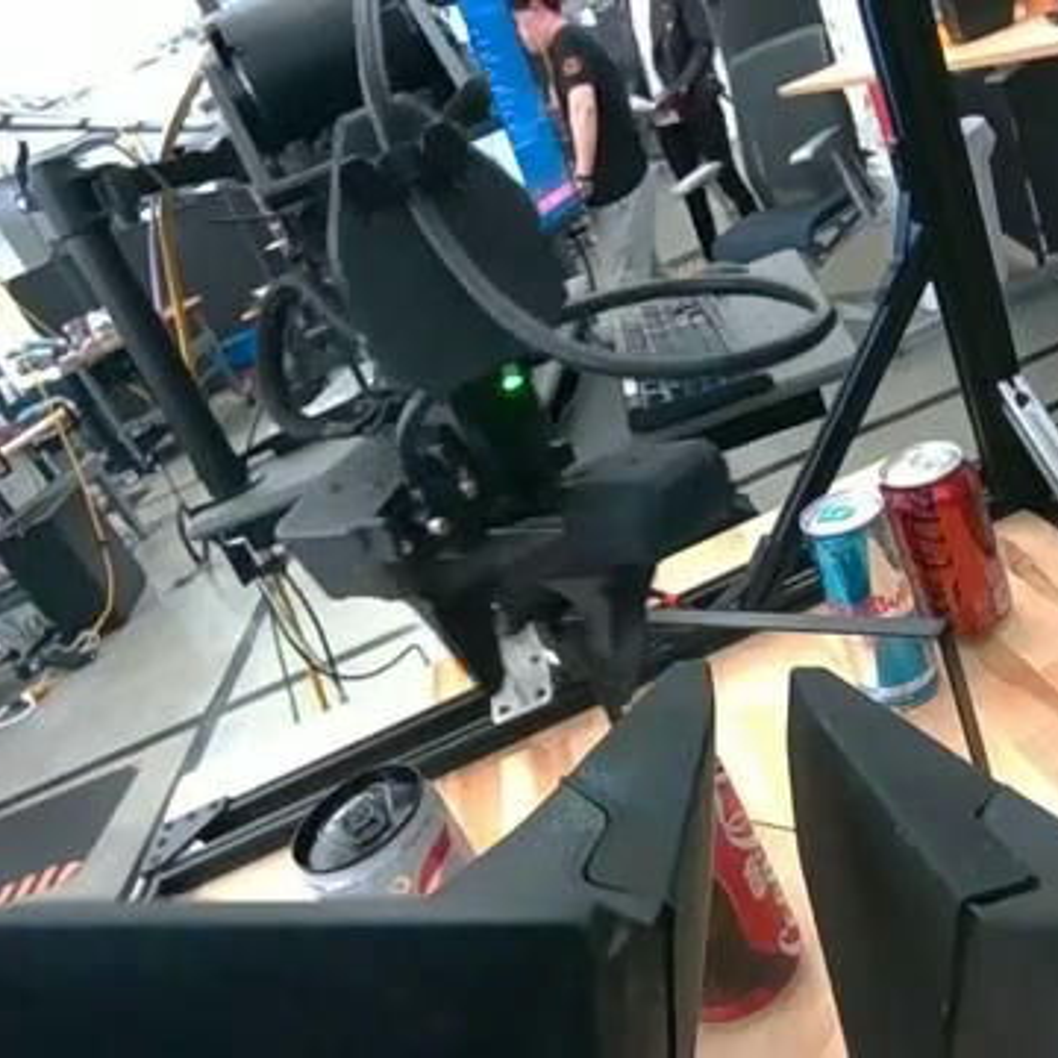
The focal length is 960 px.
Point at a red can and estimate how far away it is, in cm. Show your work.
Pixel: (933, 486)
Endpoints: (919, 444), (977, 635)
Span in pixels = sqrt((977 - 919)**2 + (635 - 444)**2) = 200 px
Real span ~ 13.1 cm
Distance = focal length * real span / span in pixels = 960 * 13.1 / 200 = 62.9 cm
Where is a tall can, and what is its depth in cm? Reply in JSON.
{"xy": [841, 524], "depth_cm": 55.3}
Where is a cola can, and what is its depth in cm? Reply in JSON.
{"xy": [377, 847], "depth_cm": 34.0}
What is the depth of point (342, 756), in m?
0.768
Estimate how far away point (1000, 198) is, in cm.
351.3
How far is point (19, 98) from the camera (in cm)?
443.8
